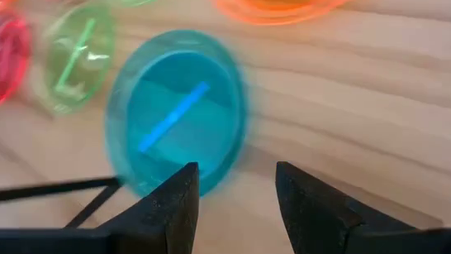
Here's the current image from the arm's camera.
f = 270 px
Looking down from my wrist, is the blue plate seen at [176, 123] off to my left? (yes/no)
yes
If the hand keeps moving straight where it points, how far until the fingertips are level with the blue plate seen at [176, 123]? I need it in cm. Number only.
14
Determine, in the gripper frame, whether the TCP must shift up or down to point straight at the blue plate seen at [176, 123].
down
